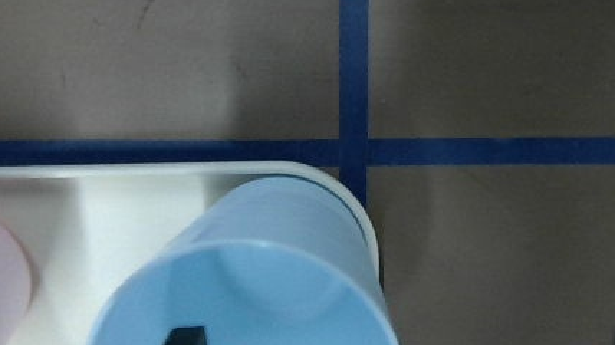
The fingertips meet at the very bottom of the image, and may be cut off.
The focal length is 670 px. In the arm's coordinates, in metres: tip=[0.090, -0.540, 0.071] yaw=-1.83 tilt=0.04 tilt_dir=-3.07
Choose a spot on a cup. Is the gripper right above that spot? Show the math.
Cup: at (255, 328)
Spot straight below the gripper: (398, 225)
Offset right in the picture ≈ -0.052 m
Offset up in the picture ≈ -0.033 m
Picture right, in the arm's axes = (cos(yaw), sin(yaw)) = (cos(-1.83), sin(-1.83)) = (-0.256, -0.967)
Picture up, in the arm's axes = (-sin(yaw), cos(yaw)) = (0.967, -0.256)
Move = offset right · picture right + offset up · picture up = -0.052 · (-0.256, -0.967) + (-0.033) · (0.967, -0.256) = (-0.019, 0.059) m
Goal = tip + move = (0.090, -0.540) + (-0.019, 0.059) = (0.071, -0.481) m
Distance to move = √((-0.019)² + 0.059²) = 0.062 m
Lined up (within 0.02 m)? 0.062 ≥ 0.02, so no
